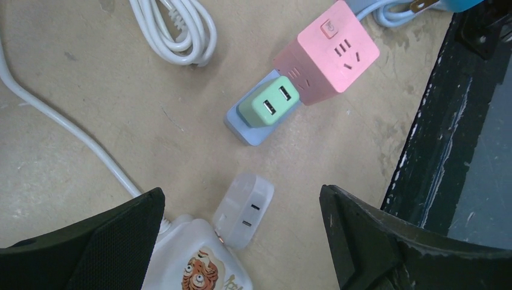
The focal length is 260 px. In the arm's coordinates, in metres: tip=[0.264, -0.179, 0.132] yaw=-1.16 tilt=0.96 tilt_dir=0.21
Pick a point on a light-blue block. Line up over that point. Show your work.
Light-blue block: at (251, 136)
Where the gripper would land: (218, 180)
Error right in the image ≈ 0.027 m
Error up in the image ≈ 0.044 m
Image right, in the arm's axes = (cos(yaw), sin(yaw)) = (cos(-1.16), sin(-1.16)) = (0.399, -0.917)
Image up, in the arm's axes = (-sin(yaw), cos(yaw)) = (0.917, 0.399)
Move = error right × image right + error up × image up = 0.027 × (0.399, -0.917) + 0.044 × (0.917, 0.399) = (0.051, -0.007) m
New position = tip + move = (0.264, -0.179) + (0.051, -0.007) = (0.315, -0.186) m
Distance to move = √(0.051² + (-0.007)²) = 0.051 m
Lined up already (within 0.02 m)? 0.051 ≥ 0.02, so no
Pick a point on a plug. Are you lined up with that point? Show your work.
Plug: at (331, 52)
Where the gripper would land: (218, 180)
Error right in the image ≈ 0.077 m
Error up in the image ≈ 0.106 m
Image right, in the arm's axes = (cos(yaw), sin(yaw)) = (cos(-1.16), sin(-1.16)) = (0.399, -0.917)
Image up, in the arm's axes = (-sin(yaw), cos(yaw)) = (0.917, 0.399)
Move = error right × image right + error up × image up = 0.077 × (0.399, -0.917) + 0.106 × (0.917, 0.399) = (0.128, -0.028) m
New position = tip + move = (0.264, -0.179) + (0.128, -0.028) = (0.392, -0.207) m
Distance to move = √(0.128² + (-0.028)²) = 0.131 m
Lined up (within 0.02 m)? 0.131 ≥ 0.02, so no
